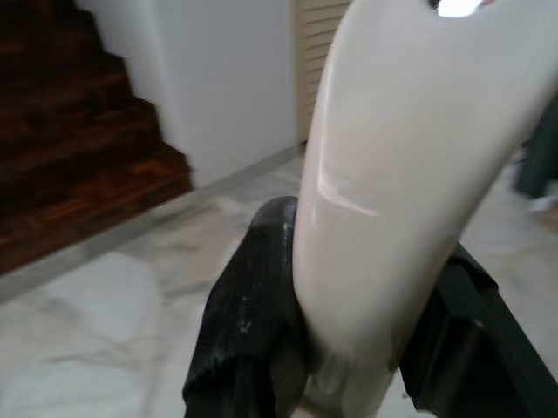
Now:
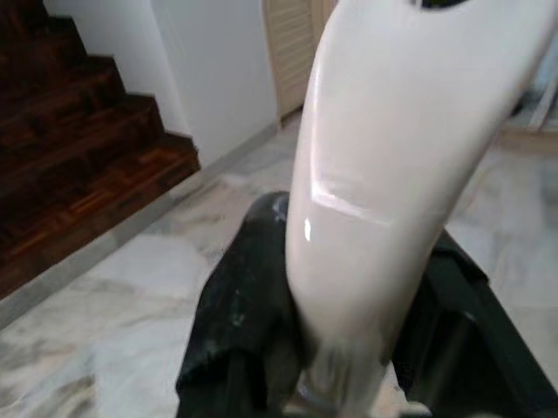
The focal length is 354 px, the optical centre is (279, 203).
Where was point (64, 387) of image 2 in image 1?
out of view
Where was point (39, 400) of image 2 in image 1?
out of view
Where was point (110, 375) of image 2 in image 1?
out of view
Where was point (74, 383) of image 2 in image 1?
out of view
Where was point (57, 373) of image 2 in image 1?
out of view
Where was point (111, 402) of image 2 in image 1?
out of view
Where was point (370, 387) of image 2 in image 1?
on the gripper
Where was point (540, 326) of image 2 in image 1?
out of view
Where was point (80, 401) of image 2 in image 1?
out of view
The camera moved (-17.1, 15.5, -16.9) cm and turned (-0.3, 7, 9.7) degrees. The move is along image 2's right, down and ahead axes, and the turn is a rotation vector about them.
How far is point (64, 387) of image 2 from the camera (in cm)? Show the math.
Match in image 1: out of view, so can't triangulate
Estimated depth ≈ 88.3 cm
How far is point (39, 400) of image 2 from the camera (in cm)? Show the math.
Match in image 1: out of view, so can't triangulate
Estimated depth ≈ 87.0 cm
